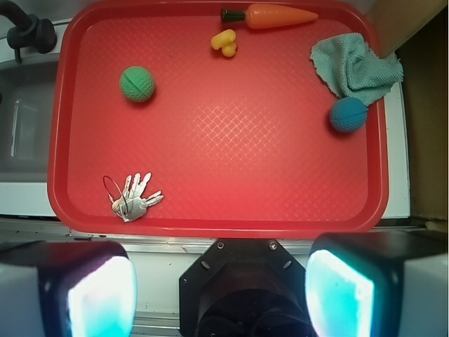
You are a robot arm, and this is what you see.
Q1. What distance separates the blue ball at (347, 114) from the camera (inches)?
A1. 9.7

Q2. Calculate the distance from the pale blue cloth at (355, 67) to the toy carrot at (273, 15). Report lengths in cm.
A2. 11.9

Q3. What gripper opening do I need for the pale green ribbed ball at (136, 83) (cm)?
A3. 3.9

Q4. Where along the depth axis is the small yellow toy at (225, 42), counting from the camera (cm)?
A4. 27.4

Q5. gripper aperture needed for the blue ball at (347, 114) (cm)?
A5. 4.0

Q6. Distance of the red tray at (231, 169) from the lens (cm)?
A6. 28.3

